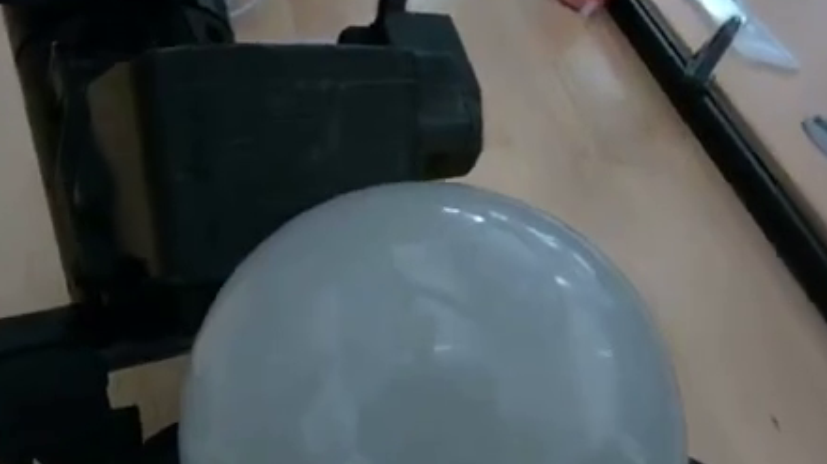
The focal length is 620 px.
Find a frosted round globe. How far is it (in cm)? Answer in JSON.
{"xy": [431, 434], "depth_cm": 5.9}
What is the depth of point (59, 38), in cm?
12.5
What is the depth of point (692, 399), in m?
0.287
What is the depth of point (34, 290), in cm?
22.3
